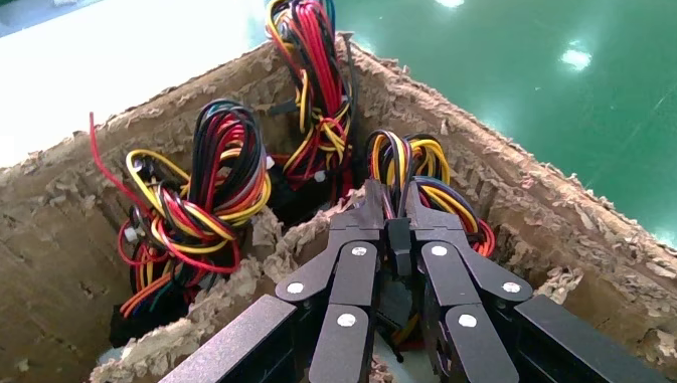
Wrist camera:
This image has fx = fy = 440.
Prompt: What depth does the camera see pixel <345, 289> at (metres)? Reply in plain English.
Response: The camera's distance to pixel <345, 289> comes out to 0.102 metres.

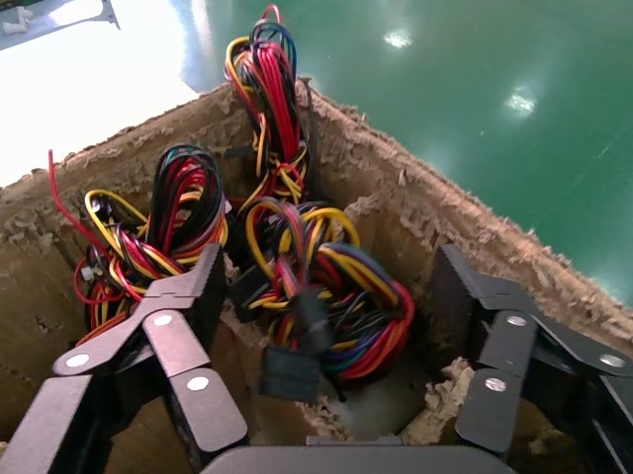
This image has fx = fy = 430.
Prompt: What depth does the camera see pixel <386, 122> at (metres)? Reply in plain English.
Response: The camera's distance to pixel <386, 122> comes out to 1.767 metres.

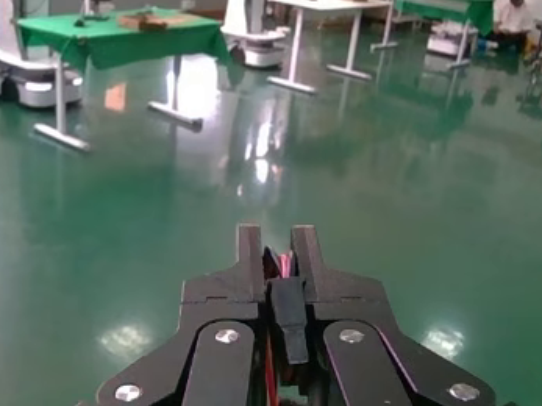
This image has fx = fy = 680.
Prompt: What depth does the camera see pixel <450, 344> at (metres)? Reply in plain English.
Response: The camera's distance to pixel <450, 344> comes out to 2.643 metres.

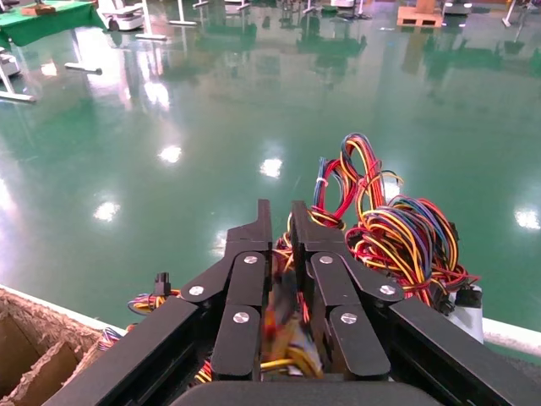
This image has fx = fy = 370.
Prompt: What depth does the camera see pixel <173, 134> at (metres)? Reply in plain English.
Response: The camera's distance to pixel <173, 134> comes out to 2.918 metres.

